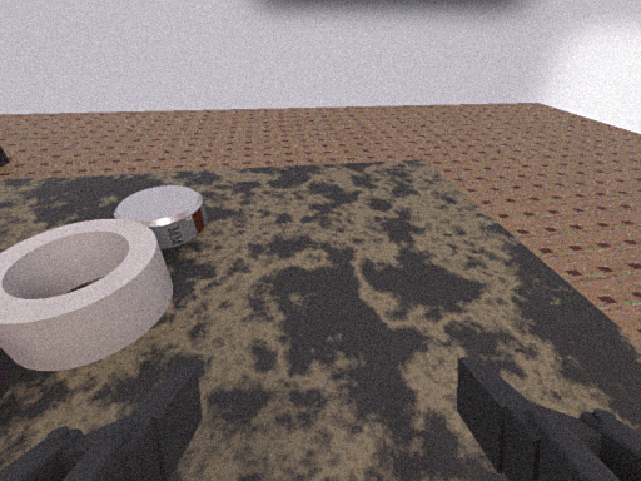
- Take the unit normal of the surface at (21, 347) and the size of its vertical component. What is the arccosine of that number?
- 90 degrees
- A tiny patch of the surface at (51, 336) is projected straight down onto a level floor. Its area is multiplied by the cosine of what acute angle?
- 90 degrees
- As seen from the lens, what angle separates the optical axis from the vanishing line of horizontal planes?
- 36 degrees
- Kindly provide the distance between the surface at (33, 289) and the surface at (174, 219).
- 0.116 metres
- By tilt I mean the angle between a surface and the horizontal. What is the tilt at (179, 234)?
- 89 degrees
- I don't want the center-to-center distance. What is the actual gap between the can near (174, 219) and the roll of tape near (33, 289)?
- 0.014 metres
